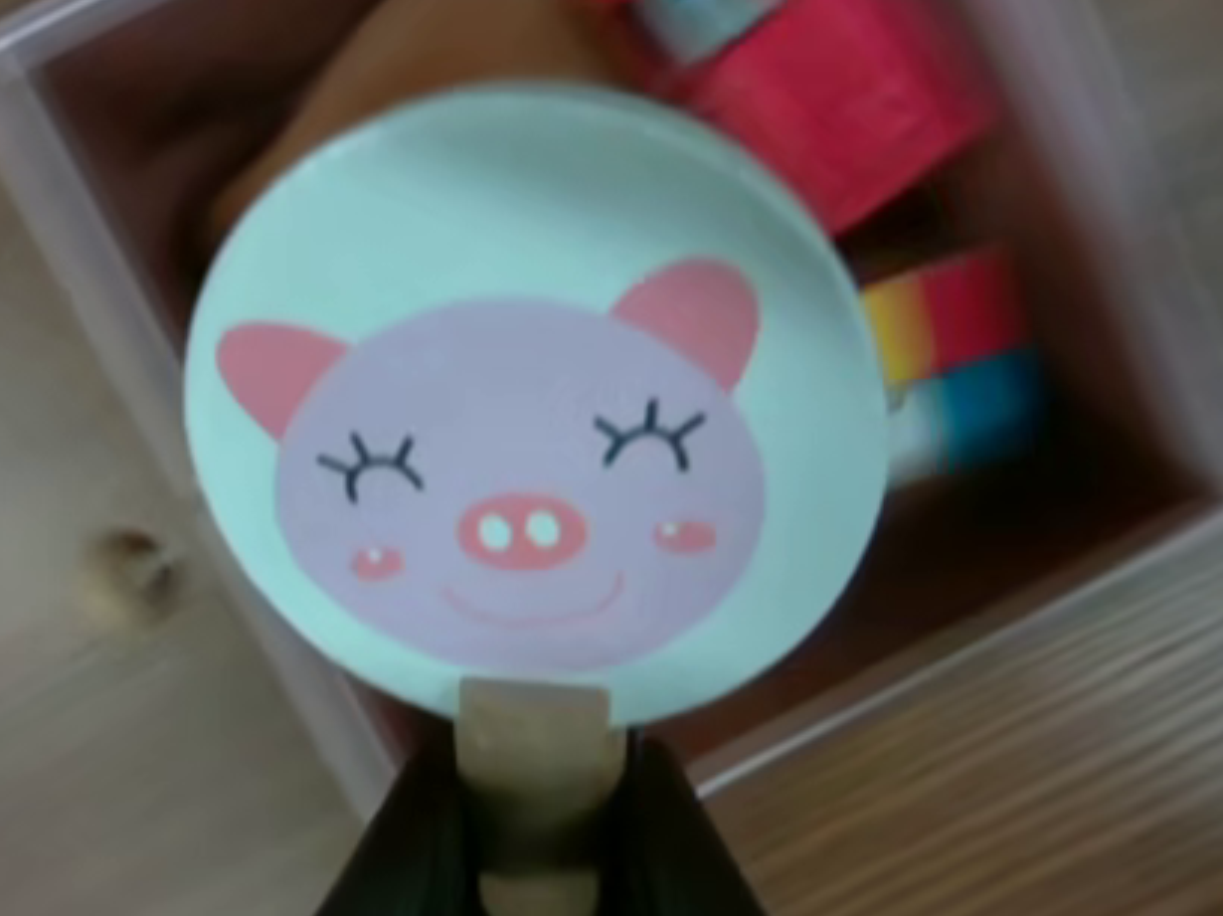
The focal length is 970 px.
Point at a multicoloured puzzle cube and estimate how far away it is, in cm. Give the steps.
Position in the image: (944, 308)
Edges: (924, 269), (973, 462)
Span in pixels = √((973 - 924)² + (462 - 269)²) = 199 px
Real span ≈ 5.1 cm
Depth = focal length × real span / span in pixels = 970 × 5.1 / 199 = 24.9 cm
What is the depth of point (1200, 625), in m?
0.298
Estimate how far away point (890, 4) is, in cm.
20.2
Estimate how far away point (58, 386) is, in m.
0.267
